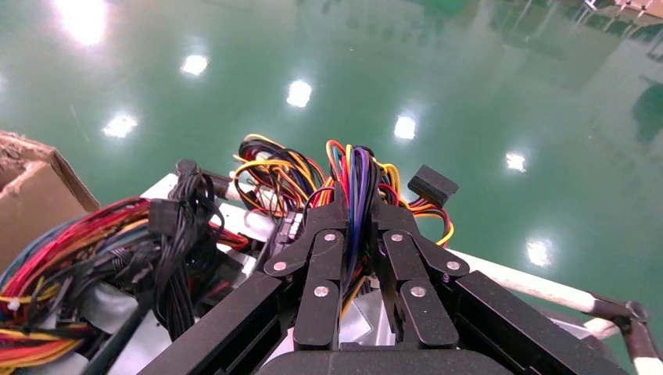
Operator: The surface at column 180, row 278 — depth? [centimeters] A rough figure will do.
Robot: 21 centimeters.
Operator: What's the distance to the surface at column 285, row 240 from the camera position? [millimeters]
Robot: 318 millimeters.
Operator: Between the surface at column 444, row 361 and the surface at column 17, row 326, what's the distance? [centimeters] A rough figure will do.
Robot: 30 centimeters.
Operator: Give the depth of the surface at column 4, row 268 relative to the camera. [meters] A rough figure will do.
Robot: 0.29 meters.
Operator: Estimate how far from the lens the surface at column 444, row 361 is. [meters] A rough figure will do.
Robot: 0.07 meters.
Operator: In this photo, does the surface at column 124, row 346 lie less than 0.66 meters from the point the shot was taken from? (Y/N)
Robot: Y.
